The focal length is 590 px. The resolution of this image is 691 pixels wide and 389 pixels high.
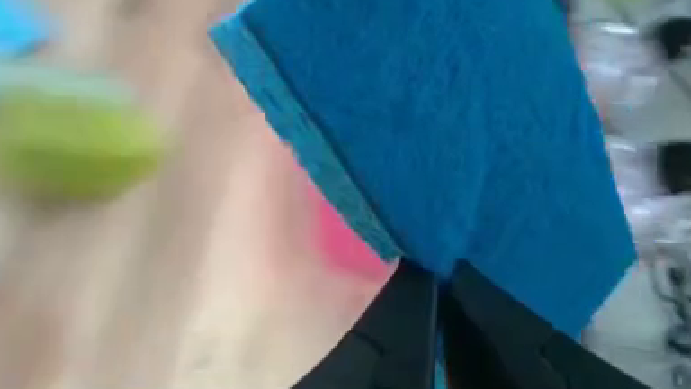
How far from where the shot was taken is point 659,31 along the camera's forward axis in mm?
373

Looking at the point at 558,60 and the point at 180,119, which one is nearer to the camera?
the point at 558,60

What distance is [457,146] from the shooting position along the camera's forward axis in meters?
0.10

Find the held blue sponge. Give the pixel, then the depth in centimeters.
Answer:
(445,125), 10.1 centimeters

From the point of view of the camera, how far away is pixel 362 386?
62 mm

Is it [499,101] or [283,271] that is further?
[283,271]

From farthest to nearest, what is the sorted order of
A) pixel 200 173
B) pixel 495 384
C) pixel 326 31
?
pixel 200 173, pixel 326 31, pixel 495 384

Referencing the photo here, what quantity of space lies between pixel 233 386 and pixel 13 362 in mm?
97

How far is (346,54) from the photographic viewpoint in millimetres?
91

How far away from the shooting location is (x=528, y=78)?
0.352 feet

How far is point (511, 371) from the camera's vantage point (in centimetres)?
6.4

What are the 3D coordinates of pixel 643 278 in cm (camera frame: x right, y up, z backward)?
(140.7, -39.5, -269.5)

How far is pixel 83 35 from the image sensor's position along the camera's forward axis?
291 millimetres

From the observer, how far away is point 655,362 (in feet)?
8.26

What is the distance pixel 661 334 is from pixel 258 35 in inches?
118.58

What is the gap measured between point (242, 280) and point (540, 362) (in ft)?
0.84

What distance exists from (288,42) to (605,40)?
0.38 metres

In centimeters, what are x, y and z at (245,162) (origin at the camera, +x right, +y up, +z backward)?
(-5.5, 1.8, -33.1)
